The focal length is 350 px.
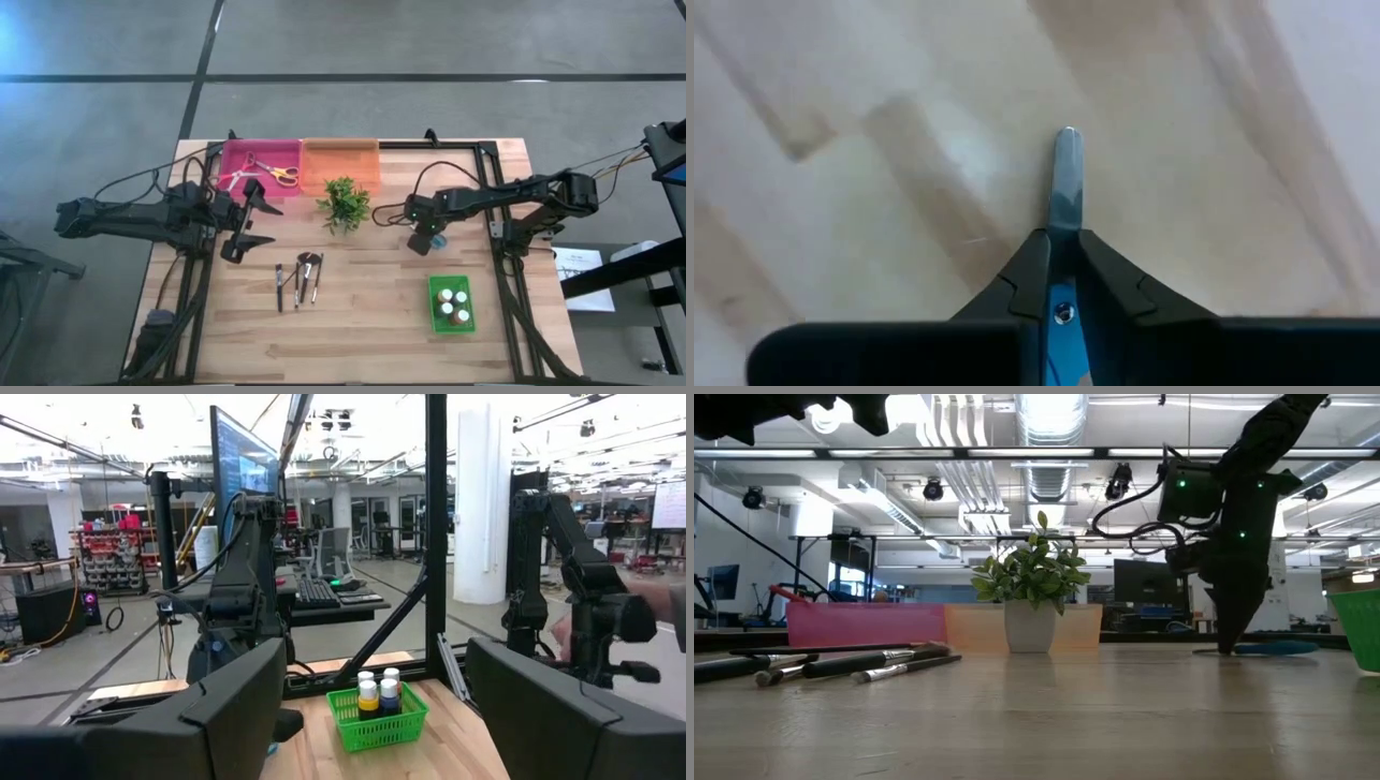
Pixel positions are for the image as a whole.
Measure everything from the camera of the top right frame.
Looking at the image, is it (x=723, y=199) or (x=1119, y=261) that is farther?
(x=723, y=199)

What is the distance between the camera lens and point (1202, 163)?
4.21 inches

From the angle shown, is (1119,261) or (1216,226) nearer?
(1119,261)

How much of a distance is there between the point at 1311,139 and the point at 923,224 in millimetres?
122

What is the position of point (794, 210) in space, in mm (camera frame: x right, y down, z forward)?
(-78, 6, 112)

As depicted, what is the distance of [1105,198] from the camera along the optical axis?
0.109m

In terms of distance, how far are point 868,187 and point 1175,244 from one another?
9.9 centimetres

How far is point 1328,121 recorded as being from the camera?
0.341ft

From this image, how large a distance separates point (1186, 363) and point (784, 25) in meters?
0.132

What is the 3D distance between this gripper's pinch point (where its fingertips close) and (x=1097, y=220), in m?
0.013

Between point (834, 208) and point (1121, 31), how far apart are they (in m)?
0.104

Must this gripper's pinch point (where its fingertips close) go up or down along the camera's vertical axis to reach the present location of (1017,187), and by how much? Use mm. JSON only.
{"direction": "up", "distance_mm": 20}

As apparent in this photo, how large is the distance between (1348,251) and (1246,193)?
0.039m

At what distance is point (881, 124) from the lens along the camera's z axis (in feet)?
0.352

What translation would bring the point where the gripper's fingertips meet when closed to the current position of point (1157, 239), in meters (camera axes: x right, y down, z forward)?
(0.028, -0.003, 0.002)

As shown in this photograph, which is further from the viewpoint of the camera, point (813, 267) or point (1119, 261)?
point (813, 267)

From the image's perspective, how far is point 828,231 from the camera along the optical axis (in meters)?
0.113

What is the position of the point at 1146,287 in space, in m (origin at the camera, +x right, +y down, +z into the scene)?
(0.022, 0.019, 0.069)

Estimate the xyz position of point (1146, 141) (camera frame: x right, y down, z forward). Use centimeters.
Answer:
(3.4, -1.5, 10.6)

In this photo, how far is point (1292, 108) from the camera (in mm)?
104

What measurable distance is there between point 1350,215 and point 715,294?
0.209 m

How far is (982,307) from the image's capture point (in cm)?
6.2

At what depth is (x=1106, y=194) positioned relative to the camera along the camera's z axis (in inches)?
4.30

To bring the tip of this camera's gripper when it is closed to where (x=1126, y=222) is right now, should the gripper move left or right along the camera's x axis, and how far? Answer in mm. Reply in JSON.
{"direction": "right", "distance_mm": 18}

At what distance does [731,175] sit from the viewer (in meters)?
0.111
